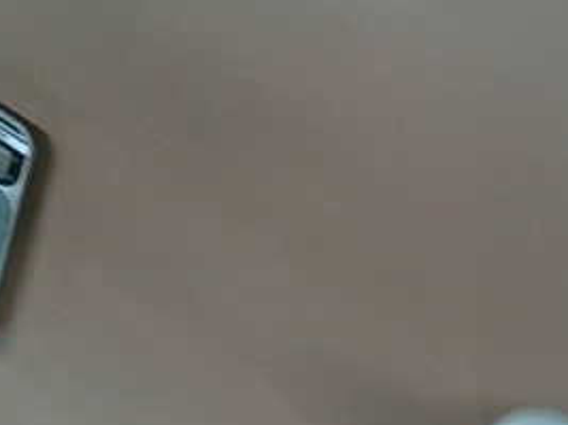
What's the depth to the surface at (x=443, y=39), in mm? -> 455 mm
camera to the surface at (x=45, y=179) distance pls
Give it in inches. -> 24.0 in
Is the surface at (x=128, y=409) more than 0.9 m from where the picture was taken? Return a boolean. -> false
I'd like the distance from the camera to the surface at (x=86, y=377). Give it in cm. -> 63.0 cm
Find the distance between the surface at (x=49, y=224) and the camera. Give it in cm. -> 61.6 cm
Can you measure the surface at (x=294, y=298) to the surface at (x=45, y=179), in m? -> 0.216 m
